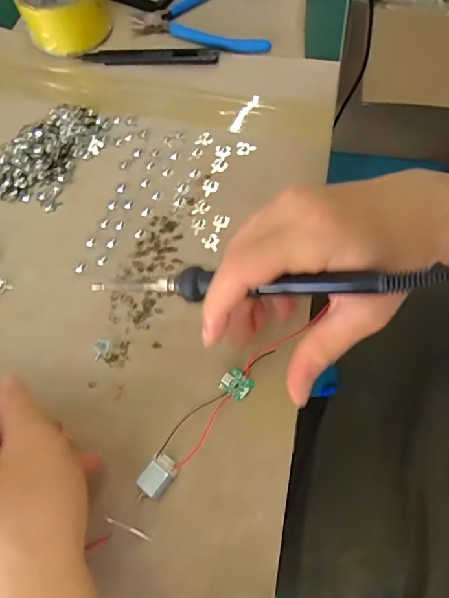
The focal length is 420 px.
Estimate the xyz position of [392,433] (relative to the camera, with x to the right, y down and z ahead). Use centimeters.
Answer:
(16.5, 13.2, 41.9)

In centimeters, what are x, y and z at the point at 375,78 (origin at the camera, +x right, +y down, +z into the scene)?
(41.2, -60.3, 113.9)

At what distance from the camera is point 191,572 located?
263mm

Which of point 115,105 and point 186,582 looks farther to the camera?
point 115,105

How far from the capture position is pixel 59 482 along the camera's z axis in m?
0.206

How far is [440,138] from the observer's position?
1131 mm

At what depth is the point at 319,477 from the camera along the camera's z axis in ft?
1.355

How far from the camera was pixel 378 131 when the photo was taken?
1.149 metres

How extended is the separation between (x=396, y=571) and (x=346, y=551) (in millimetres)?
42

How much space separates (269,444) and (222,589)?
8.8 centimetres

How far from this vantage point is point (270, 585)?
0.257m

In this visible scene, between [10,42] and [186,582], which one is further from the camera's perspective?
[10,42]

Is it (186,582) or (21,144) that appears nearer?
(186,582)

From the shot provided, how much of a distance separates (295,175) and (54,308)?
0.749ft

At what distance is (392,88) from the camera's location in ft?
3.803

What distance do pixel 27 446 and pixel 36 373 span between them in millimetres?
108

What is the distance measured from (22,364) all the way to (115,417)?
0.082 meters

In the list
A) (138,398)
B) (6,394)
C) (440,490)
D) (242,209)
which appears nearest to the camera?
(6,394)

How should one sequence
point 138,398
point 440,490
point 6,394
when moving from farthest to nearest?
1. point 440,490
2. point 138,398
3. point 6,394

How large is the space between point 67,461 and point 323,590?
0.929 feet

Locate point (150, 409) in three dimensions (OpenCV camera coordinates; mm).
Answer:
(-52, 78, 299)

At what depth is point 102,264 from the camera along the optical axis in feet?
1.109

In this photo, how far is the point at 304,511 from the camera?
399 mm
